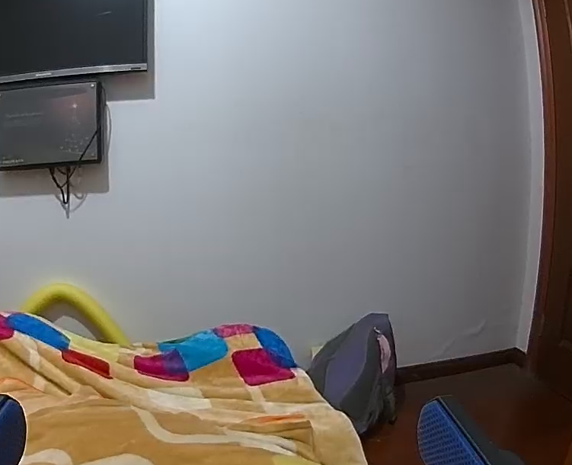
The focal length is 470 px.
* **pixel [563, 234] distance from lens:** 185.0 centimeters.
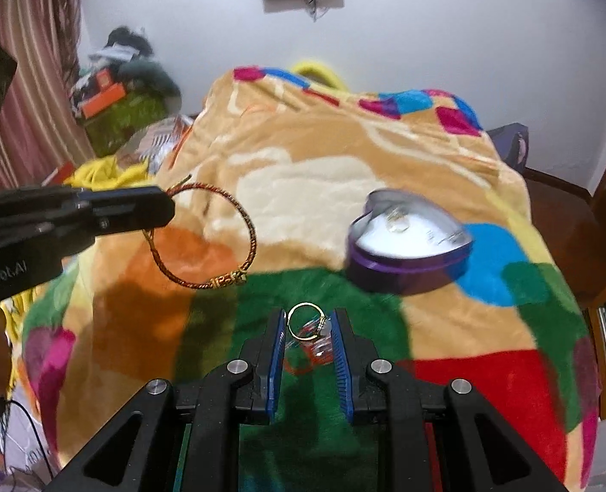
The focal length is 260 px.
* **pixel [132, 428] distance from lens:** 4.7 centimeters.
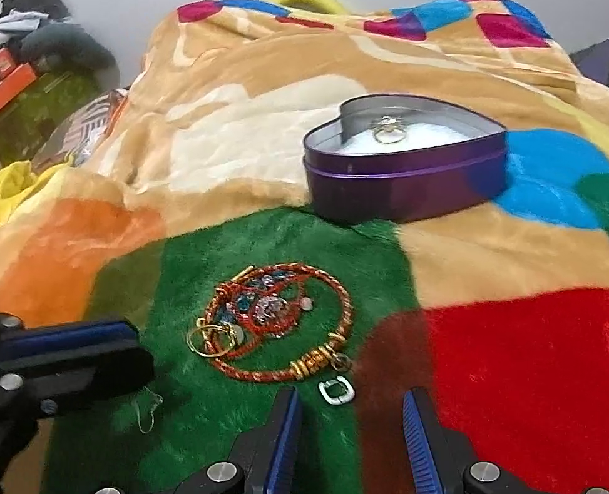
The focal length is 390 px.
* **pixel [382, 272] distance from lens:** 15.3 centimeters.
